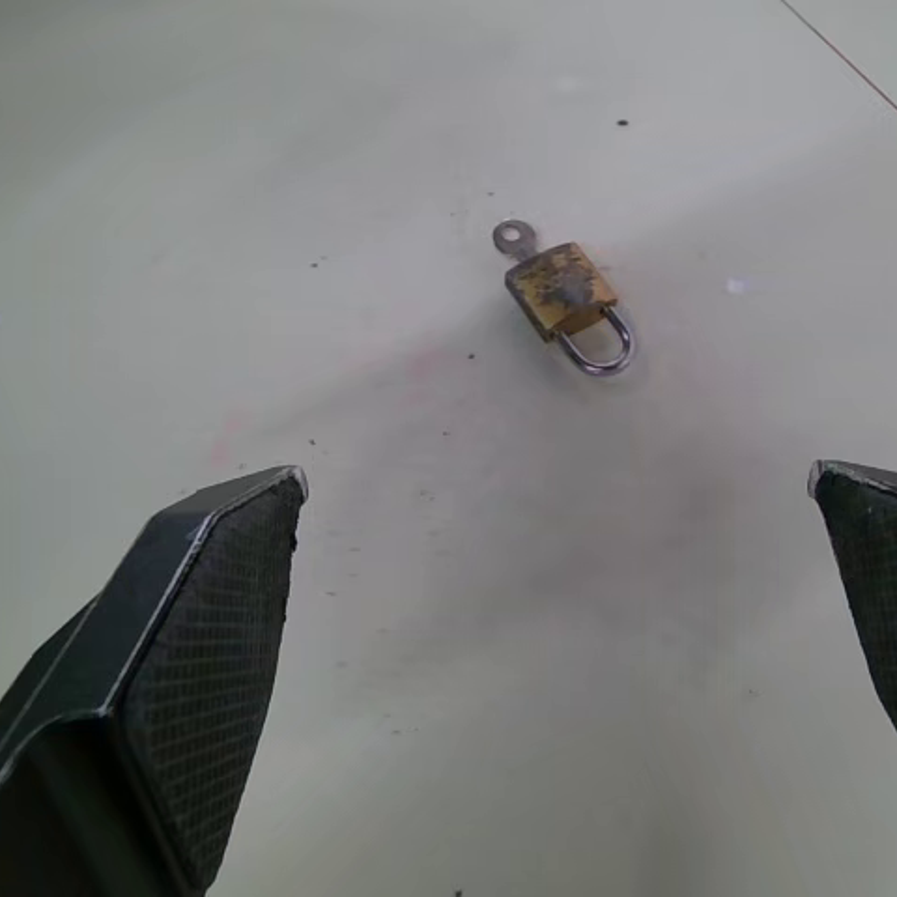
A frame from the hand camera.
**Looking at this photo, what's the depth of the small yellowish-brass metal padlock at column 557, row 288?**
192 millimeters

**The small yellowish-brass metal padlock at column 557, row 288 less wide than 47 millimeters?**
yes

